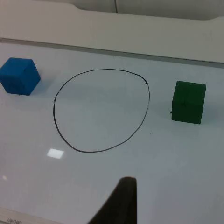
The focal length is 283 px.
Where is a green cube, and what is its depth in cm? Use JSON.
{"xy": [187, 102], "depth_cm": 44.5}
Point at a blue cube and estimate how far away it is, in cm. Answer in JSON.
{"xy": [18, 76], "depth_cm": 50.9}
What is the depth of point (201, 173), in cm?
41.6
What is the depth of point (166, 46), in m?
0.630
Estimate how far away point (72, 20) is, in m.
0.725
